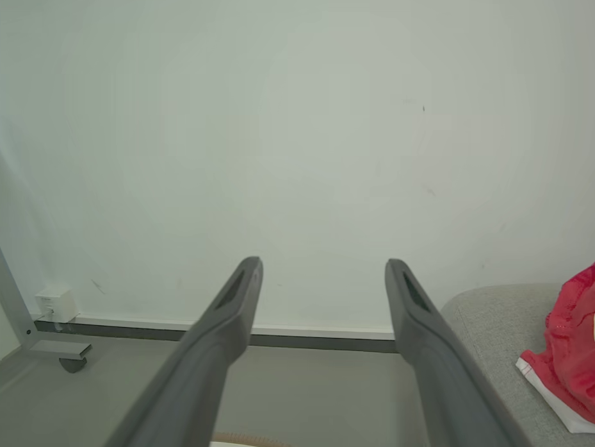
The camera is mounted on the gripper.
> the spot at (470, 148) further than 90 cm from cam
no
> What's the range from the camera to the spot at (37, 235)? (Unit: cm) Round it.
Around 92 cm.
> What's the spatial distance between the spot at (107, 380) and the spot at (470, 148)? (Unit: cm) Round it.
I get 102 cm.
